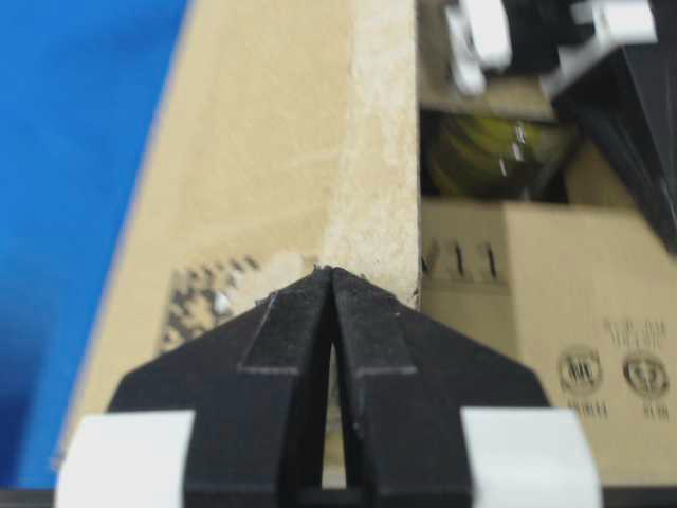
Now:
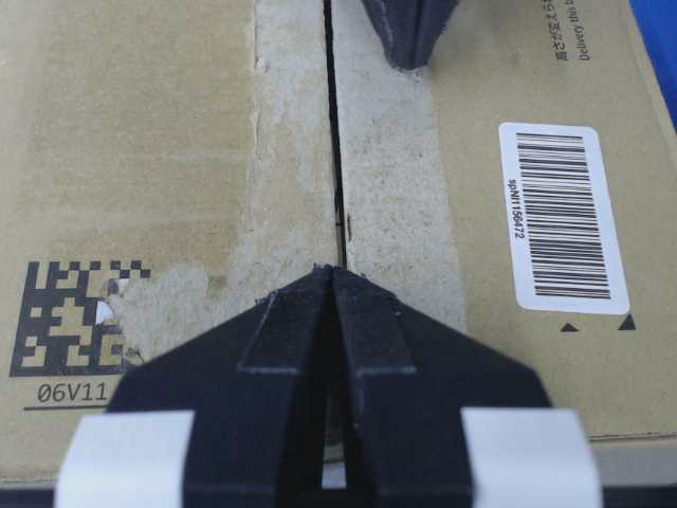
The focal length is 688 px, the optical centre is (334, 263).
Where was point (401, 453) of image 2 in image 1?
on the gripper
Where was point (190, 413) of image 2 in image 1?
on the gripper
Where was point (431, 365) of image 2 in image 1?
on the gripper
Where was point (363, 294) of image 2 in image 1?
on the gripper
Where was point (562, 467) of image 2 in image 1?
on the gripper
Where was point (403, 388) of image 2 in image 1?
on the gripper
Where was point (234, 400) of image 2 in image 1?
on the gripper
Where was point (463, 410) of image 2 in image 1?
on the gripper
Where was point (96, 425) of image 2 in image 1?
on the gripper
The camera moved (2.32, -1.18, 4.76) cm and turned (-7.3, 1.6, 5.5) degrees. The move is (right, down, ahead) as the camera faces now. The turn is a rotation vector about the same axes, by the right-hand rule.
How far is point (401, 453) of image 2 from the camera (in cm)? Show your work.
Match in image 1: it moves with the camera, so can't triangulate
Estimated depth ≈ 7.9 cm
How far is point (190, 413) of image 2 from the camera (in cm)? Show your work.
Match in image 1: it moves with the camera, so can't triangulate
Estimated depth ≈ 8.5 cm
